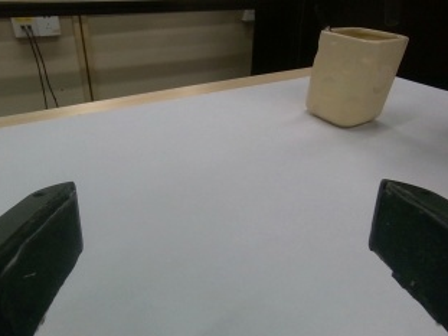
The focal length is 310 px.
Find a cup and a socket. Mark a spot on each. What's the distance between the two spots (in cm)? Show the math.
Cup: pixel (360, 52), depth ≈ 35.2 cm
Socket: pixel (45, 25), depth ≈ 123.5 cm
Gap across the image ≈ 90.2 cm
Depth gap = 123.5 − 35.2 = 88.3 cm
Distance = √(gap across the image² + depth gap²) = √(90.2² + 88.3²) = 126.2 cm
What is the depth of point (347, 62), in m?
0.365
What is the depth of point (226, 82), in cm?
61.7
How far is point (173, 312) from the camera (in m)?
0.184
